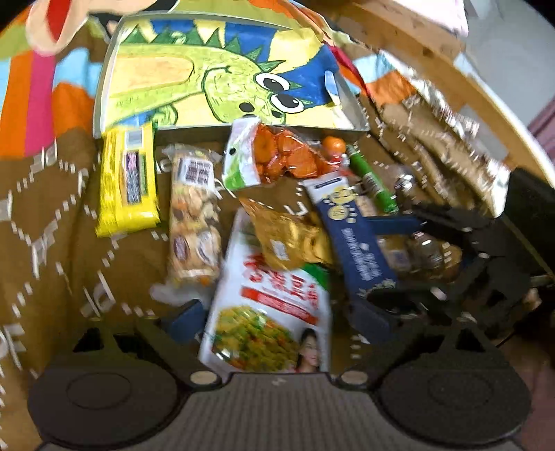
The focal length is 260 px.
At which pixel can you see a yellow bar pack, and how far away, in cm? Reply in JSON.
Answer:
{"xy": [127, 180], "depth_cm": 18.0}

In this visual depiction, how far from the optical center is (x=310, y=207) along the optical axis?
0.250 metres

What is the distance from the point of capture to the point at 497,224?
174 millimetres

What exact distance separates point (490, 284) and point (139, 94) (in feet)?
1.279

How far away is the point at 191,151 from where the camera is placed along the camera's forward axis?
211 millimetres

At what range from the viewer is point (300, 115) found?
0.331 m

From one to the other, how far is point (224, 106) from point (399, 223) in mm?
246

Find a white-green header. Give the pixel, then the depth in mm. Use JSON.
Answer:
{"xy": [241, 152], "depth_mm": 250}

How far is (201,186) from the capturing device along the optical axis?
0.192 metres

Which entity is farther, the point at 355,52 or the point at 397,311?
the point at 355,52

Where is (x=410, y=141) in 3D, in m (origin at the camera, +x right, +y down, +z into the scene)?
(0.212, -0.161, 0.355)

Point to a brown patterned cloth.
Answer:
(52, 250)

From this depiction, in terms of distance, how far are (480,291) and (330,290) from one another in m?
0.126

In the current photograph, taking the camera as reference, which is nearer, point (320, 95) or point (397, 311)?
point (397, 311)

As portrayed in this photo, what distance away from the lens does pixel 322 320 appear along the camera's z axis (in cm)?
19.4

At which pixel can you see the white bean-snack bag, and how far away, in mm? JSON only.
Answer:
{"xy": [274, 305], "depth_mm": 168}

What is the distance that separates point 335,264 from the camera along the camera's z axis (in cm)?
22.2

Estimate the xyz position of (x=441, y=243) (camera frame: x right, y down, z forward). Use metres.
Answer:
(0.202, 0.003, 0.275)

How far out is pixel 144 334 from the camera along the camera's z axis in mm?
77

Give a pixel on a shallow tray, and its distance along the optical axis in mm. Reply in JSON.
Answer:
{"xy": [104, 73], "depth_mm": 202}

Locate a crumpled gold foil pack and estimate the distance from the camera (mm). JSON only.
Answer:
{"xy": [288, 239], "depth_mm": 194}

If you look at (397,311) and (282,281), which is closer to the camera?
(397,311)

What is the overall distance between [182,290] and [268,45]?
1.418 ft
